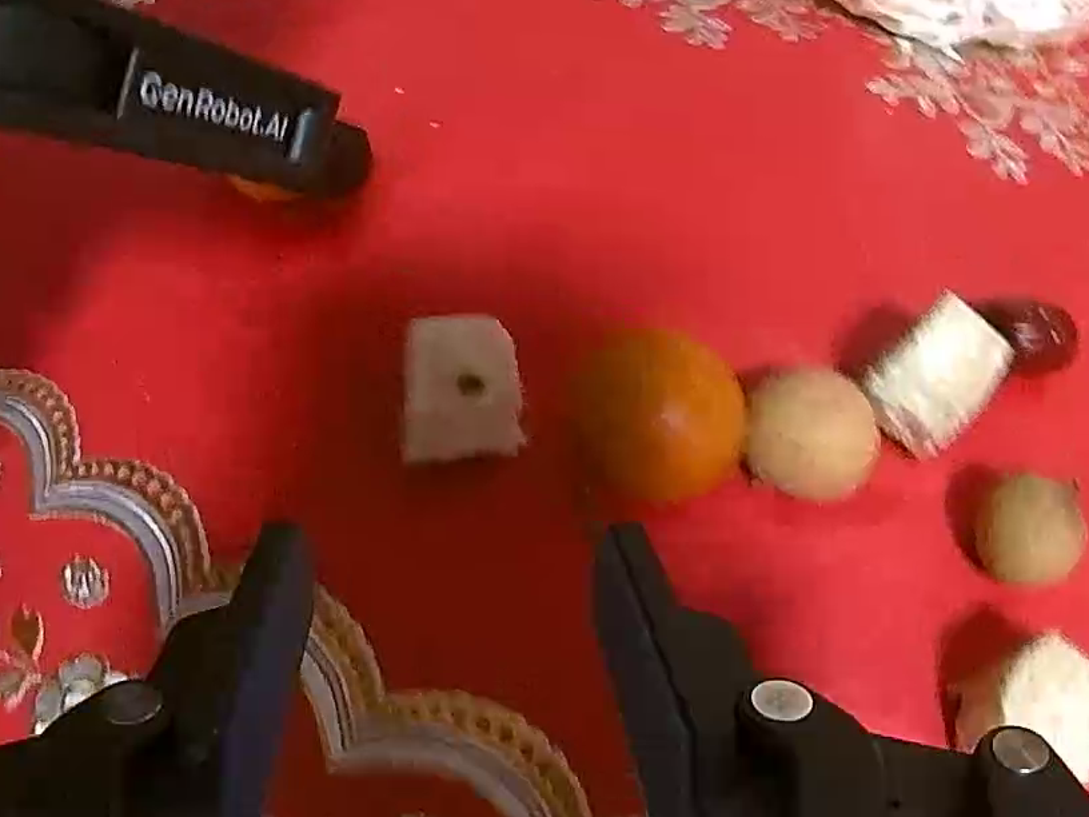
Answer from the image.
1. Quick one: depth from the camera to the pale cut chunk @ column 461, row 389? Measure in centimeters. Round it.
about 15 cm
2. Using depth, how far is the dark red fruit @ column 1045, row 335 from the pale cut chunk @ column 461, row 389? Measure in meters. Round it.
about 0.14 m
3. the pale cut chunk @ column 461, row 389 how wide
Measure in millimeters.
about 22 mm
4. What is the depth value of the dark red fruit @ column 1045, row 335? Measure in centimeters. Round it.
about 15 cm
